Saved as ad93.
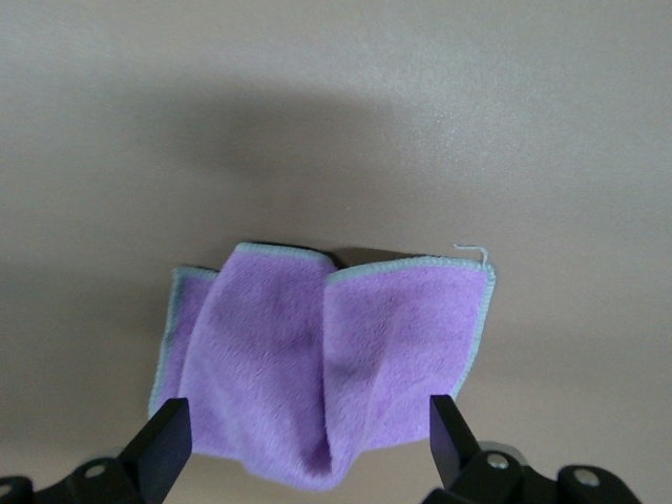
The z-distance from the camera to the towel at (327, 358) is 20 centimeters.
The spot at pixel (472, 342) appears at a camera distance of 23 centimeters.
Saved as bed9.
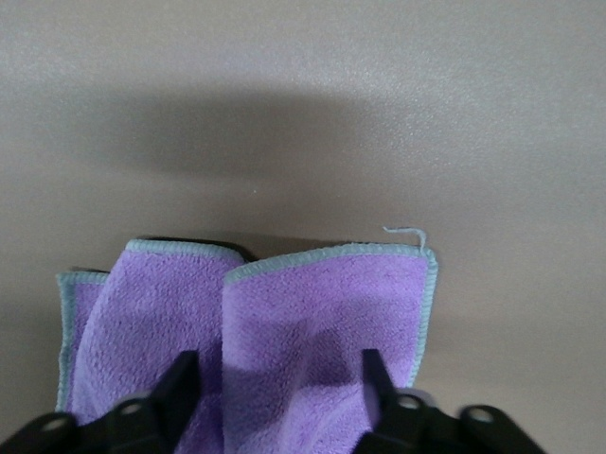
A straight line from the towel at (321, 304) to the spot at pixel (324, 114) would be 8 centimeters long.
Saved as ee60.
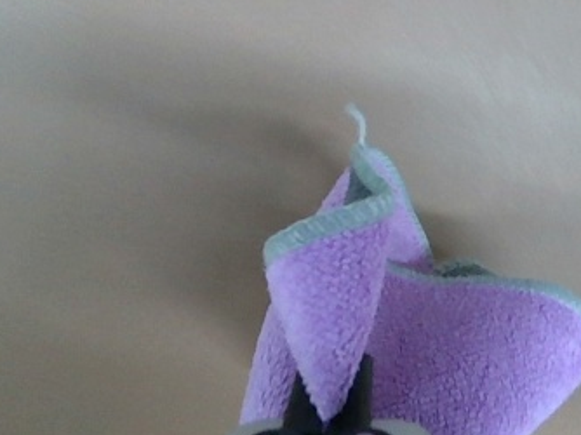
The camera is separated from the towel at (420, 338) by 18 centimeters.
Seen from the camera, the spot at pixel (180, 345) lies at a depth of 39 centimeters.
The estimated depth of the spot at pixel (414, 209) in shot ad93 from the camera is 21 centimeters.
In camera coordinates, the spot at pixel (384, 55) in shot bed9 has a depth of 14 centimeters.
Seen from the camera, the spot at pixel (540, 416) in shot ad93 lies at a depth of 25 centimeters.
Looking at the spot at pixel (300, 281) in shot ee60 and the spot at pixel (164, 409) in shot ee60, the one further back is the spot at pixel (164, 409) in shot ee60.
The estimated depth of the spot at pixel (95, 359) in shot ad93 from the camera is 24 centimeters.
